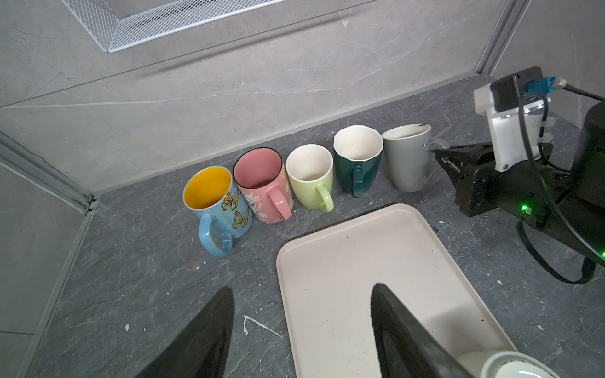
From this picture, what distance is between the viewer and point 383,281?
0.333m

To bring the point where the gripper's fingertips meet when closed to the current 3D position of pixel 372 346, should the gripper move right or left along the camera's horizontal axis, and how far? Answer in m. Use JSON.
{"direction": "right", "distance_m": 0.095}

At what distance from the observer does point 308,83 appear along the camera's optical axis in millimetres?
543

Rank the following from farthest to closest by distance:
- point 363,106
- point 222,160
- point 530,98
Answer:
point 363,106
point 222,160
point 530,98

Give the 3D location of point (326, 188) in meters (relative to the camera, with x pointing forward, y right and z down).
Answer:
(0.347, 0.039, 0.012)

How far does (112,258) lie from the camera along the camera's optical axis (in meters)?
0.433

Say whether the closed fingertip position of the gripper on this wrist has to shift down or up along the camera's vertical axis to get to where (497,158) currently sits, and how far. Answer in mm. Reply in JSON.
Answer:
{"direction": "up", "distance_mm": 72}

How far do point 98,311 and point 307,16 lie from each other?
660 millimetres

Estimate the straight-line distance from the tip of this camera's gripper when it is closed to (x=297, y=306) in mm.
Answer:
269

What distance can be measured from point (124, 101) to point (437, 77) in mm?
821

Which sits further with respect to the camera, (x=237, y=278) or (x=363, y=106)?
(x=363, y=106)

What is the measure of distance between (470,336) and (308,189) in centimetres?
28.8

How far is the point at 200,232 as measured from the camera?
32.0 centimetres

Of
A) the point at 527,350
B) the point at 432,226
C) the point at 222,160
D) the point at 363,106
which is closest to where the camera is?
the point at 527,350

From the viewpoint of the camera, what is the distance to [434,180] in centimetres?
42.9

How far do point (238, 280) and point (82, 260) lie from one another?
35.6 centimetres

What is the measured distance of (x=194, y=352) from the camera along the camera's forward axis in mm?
63

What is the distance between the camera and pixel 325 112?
2.007ft

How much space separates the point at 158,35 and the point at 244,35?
0.182 metres

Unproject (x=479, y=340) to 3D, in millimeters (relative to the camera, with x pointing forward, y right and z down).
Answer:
(276, 231, 195)

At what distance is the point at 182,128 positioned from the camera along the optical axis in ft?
1.780

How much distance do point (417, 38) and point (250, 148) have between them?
50.4 cm

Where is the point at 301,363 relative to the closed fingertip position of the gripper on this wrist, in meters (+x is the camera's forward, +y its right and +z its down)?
(0.193, -0.001, 0.183)

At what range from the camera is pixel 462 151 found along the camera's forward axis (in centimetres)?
26.8

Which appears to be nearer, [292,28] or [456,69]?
[292,28]

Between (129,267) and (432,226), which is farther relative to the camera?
(129,267)

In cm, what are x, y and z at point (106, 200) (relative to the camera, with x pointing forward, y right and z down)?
(53.8, -49.7, 4.8)
